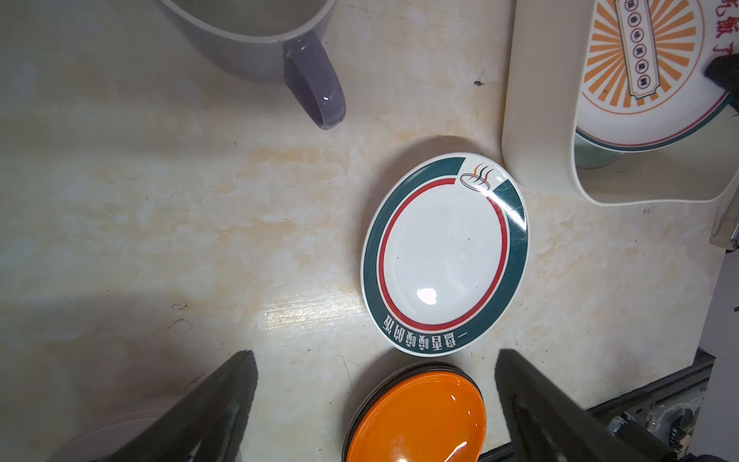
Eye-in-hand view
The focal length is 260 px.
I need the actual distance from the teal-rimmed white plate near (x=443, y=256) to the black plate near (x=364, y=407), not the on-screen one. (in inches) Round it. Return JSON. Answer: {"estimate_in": 6}
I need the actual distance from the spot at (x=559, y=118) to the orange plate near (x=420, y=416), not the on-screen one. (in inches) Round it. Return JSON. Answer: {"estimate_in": 11}
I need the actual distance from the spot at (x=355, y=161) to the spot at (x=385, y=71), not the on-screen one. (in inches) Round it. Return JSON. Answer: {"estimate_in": 3}
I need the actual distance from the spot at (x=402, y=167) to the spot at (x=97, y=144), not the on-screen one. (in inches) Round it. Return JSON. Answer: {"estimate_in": 8}
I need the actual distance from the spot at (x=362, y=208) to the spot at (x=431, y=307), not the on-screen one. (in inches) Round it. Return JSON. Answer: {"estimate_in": 5}
